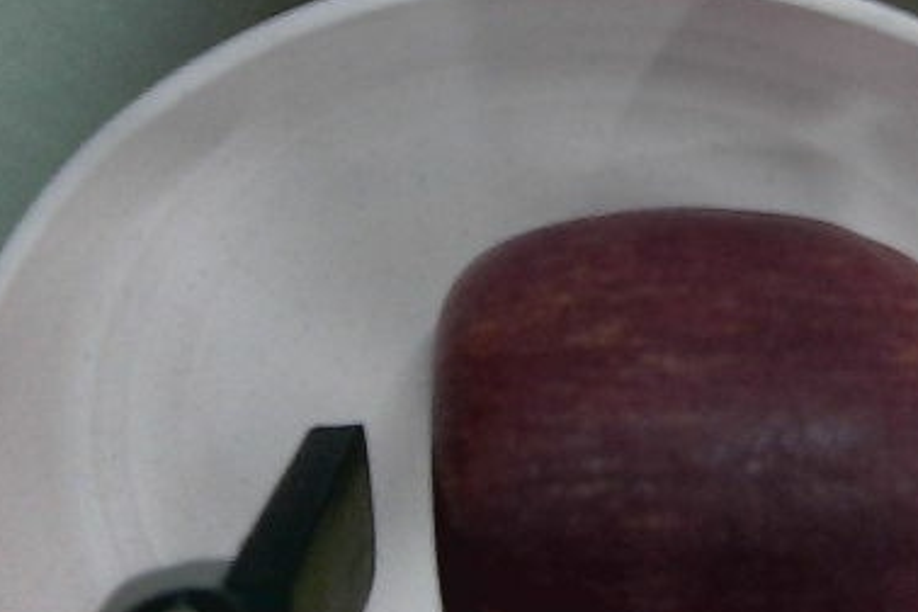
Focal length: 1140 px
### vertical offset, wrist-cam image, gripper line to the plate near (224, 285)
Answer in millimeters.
Up: 18 mm

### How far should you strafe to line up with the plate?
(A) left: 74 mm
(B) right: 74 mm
(A)

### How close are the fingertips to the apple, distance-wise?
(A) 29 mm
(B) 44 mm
(B)

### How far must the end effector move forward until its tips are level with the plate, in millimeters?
20 mm

